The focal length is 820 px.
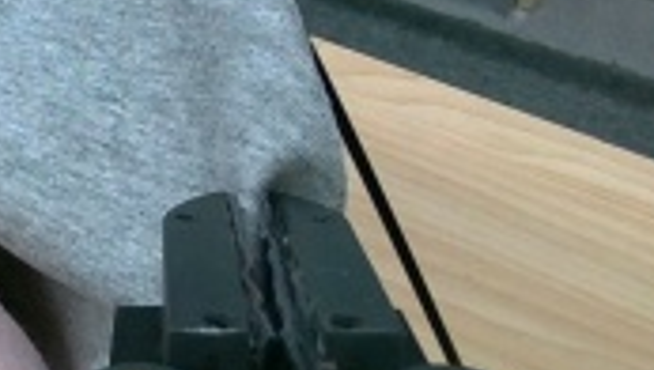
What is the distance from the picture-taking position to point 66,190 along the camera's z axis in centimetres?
11.0

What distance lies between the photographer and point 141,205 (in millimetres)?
110

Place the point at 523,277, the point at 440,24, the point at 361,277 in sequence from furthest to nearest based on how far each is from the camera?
the point at 440,24 > the point at 523,277 > the point at 361,277

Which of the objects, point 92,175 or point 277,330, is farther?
point 92,175

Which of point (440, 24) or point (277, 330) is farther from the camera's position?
point (440, 24)

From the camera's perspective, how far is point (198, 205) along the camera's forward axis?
10.6 cm

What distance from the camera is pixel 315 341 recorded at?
0.079 metres

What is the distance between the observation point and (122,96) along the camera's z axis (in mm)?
119

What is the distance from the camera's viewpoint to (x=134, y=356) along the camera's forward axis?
3.29 inches

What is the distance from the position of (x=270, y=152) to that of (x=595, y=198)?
27.7 centimetres

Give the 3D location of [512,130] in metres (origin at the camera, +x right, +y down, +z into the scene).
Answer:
(0.081, -0.025, 0.394)

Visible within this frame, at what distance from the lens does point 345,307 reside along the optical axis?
3.25 inches

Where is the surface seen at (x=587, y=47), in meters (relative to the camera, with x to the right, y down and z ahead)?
(0.407, -0.220, 1.415)

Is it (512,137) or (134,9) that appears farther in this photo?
(512,137)

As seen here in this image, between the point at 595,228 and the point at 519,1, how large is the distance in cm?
119.1

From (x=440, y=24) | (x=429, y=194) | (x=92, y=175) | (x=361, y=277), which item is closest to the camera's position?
(x=361, y=277)

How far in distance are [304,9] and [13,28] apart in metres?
1.447

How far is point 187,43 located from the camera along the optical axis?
12.0 cm

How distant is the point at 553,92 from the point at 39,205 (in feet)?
4.246

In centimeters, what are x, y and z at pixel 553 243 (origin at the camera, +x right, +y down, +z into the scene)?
(8.7, 2.3, 34.4)

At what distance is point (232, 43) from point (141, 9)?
17 mm

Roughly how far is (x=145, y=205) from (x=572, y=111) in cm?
125.7

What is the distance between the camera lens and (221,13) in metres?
0.120
